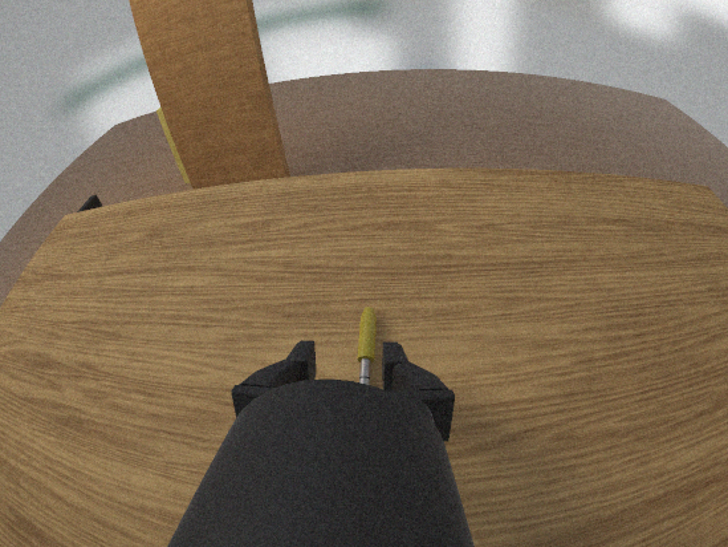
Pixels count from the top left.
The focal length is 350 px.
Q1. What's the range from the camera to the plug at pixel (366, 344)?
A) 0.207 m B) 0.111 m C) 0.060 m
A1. A

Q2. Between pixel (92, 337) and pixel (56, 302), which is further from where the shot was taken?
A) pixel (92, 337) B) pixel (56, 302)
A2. B

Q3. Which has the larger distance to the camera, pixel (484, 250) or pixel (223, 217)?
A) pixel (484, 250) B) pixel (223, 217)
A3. B

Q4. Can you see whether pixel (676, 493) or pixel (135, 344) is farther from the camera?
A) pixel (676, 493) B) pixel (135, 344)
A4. B

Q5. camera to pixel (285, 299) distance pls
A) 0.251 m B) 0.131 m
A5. A

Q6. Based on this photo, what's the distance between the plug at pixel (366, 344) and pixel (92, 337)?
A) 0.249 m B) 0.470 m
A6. A

